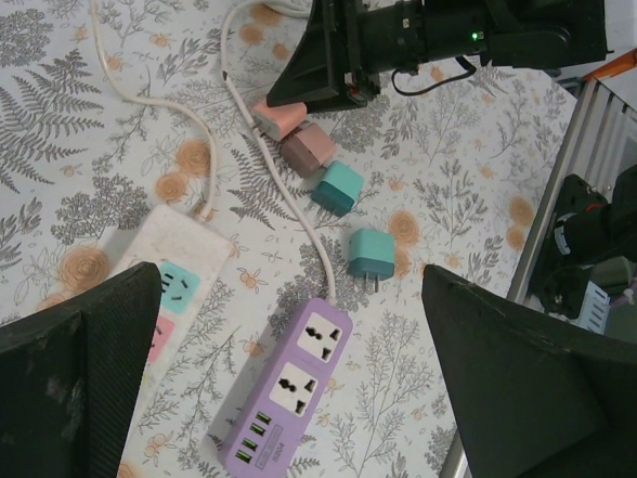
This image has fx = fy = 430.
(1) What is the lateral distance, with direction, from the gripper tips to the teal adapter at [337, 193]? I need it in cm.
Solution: Approximately 4.8 centimetres to the right.
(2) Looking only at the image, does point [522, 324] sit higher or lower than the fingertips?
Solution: In the image, point [522, 324] appears lower than the fingertips.
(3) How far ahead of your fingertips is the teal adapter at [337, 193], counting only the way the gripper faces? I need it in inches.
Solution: Approx. 8.6 inches.
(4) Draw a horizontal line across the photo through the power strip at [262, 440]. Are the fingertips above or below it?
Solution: The fingertips appear above the power strip at [262, 440] in the photo.
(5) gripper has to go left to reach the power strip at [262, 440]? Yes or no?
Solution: yes
